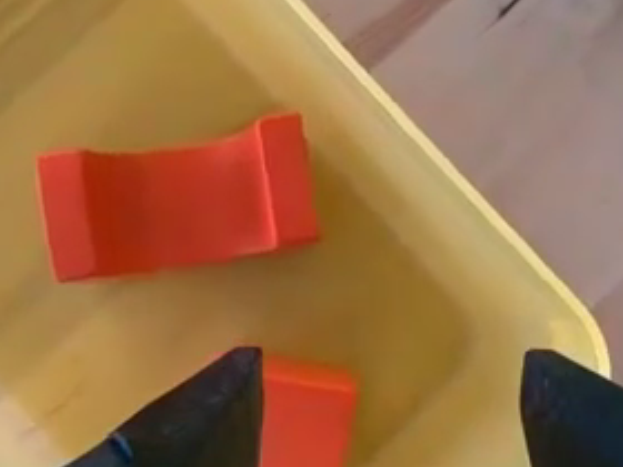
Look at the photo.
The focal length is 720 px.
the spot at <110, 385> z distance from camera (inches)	8
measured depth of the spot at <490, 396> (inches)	8
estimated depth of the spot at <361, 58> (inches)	8
